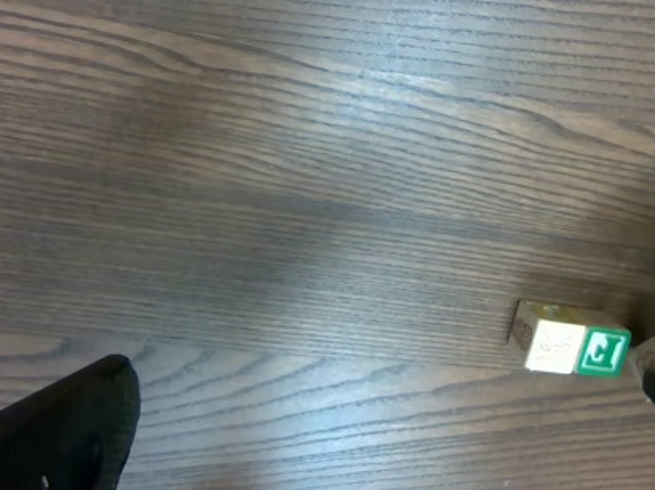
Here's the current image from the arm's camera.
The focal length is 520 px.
**Question:** Where does the yellow-faced cube sit laterally compared with the fingertips?
A: 3.7 in right B: 3.7 in left
**Answer:** A

**Question:** if the hand moves 4 in straight ahead, does it still fall short of the yellow-faced cube
A: Yes B: No
**Answer:** A

